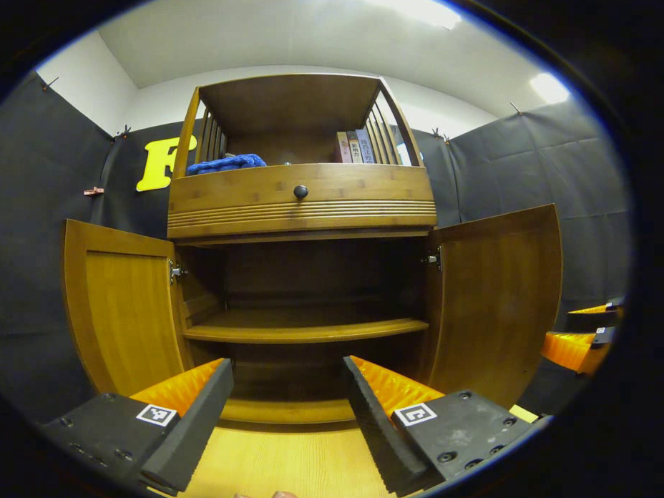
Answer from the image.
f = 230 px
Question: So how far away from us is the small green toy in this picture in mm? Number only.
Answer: Not in the image.

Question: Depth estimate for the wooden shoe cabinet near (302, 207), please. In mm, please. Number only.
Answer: 425

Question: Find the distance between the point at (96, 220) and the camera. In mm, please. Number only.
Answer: 609

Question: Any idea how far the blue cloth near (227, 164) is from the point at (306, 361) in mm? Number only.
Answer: 824

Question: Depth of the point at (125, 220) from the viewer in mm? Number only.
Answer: 693

